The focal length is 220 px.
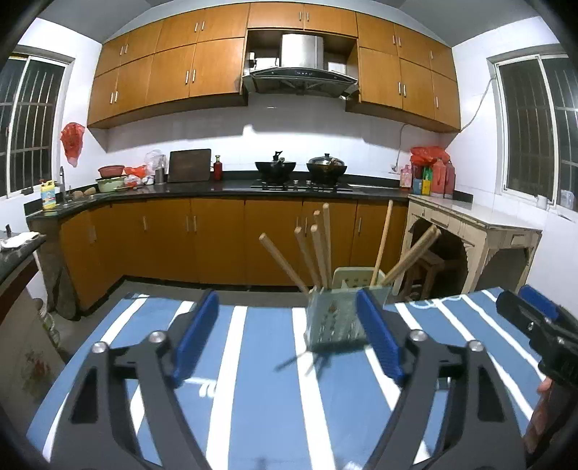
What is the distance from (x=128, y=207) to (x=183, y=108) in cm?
99.8

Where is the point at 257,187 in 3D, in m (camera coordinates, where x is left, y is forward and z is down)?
(0.215, 1.505, -0.332)

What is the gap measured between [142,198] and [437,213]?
200.1cm

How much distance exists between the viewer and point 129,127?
1683 mm

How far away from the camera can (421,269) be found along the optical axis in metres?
1.33

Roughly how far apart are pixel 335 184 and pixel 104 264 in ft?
6.51

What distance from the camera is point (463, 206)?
43.89 inches

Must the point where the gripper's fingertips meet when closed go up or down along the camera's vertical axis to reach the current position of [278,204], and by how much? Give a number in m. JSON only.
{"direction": "up", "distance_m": 0.241}

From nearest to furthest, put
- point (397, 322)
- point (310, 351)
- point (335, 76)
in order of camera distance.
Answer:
point (397, 322)
point (310, 351)
point (335, 76)

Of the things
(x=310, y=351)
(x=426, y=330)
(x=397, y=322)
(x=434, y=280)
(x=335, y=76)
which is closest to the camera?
(x=397, y=322)

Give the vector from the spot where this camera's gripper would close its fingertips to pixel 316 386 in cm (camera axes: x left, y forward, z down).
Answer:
(-4.5, 16.4, 20.7)

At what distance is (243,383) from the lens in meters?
0.29

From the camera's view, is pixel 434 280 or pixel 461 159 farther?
pixel 461 159

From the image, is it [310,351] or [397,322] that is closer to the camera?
[397,322]

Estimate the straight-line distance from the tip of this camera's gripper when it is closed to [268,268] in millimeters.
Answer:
1494

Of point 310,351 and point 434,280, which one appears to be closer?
point 310,351

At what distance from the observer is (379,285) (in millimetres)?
333

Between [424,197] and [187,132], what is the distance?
6.891 feet

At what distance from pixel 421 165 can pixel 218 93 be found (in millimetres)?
1917

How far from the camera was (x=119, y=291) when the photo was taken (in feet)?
4.65

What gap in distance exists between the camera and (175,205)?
140.6 centimetres

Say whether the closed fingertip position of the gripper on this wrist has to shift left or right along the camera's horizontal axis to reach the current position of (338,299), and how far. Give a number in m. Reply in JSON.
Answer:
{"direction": "right", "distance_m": 0.077}

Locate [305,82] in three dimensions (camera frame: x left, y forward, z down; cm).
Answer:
(-13.3, 143.3, -119.3)

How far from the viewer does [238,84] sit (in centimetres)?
134.8

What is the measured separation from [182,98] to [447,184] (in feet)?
7.95

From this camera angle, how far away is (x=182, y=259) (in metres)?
1.54

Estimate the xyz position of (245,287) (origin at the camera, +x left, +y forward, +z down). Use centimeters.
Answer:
(33.8, 168.0, 40.7)
